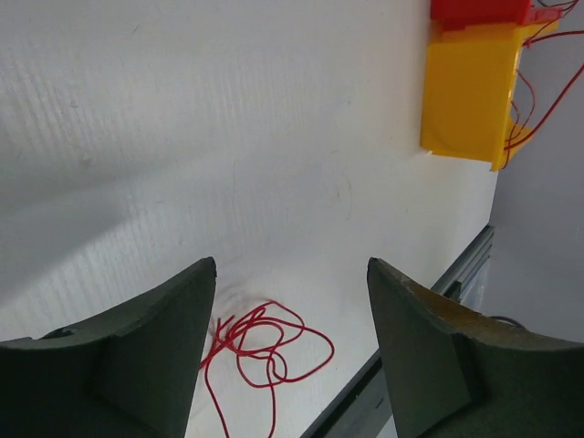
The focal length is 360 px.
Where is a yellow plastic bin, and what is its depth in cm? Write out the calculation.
Position in the image: (471, 64)
Endpoints: (465, 157), (486, 25)
Size in the image = √((486 - 465)² + (157 - 25)²) = 134 px
Real size ≈ 11.3 cm
Depth = focal length · real size / size in the image = 360 · 11.3 / 134 = 30.4 cm
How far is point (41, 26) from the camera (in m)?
0.120
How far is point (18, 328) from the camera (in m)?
0.140
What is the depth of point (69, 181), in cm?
13.9
